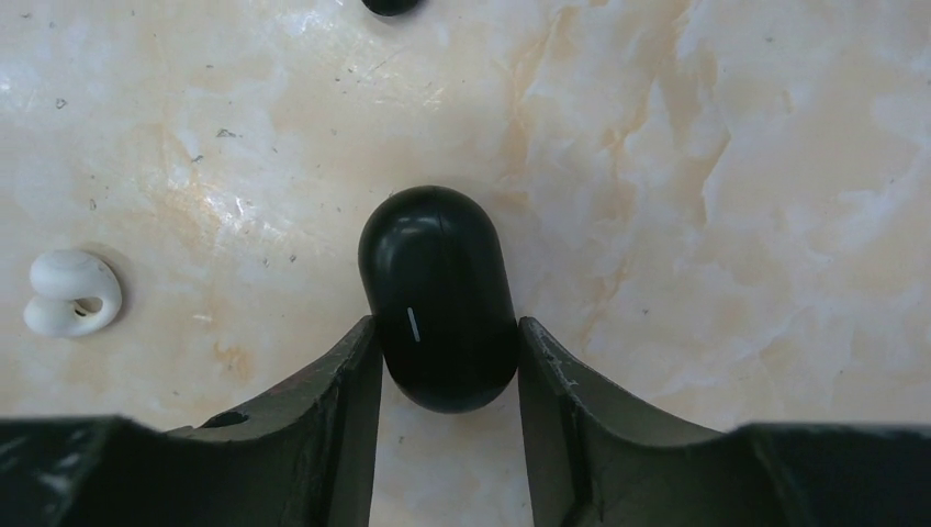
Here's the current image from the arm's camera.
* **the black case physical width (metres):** 0.04
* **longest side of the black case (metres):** 0.06
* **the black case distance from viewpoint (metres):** 0.13
